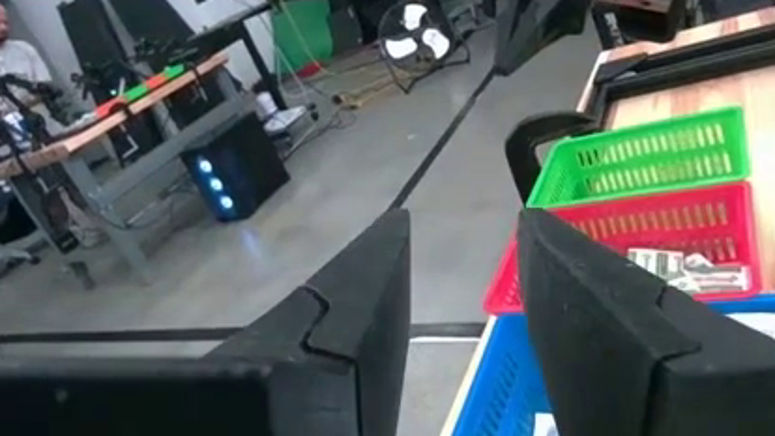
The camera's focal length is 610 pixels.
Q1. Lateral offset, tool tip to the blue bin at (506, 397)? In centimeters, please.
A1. Right 4.1 cm

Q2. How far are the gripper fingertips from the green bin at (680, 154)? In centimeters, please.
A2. 44.1 cm

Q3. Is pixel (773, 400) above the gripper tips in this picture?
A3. No

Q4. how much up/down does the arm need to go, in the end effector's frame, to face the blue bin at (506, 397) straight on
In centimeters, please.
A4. Down 19.4 cm

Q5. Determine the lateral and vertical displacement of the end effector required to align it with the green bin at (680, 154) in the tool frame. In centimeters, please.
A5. Right 20.9 cm / down 12.9 cm

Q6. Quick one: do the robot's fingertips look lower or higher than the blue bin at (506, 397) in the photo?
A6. Higher

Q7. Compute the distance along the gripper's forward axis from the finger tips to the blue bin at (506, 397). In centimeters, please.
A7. 16.7 cm

